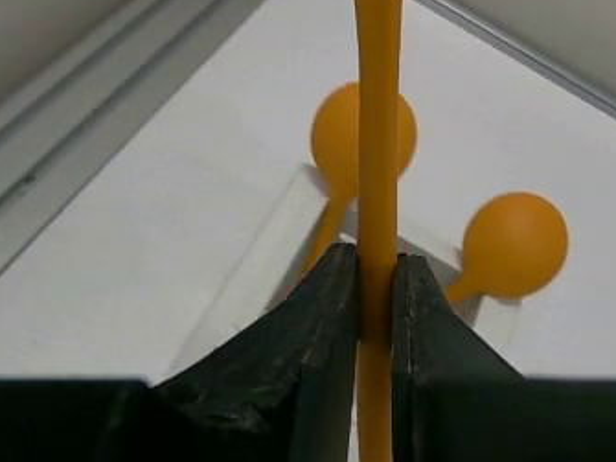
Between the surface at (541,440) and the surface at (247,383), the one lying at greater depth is the surface at (247,383).
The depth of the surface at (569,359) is 44.0 centimeters.
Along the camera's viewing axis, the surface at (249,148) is 46.2 centimeters out.
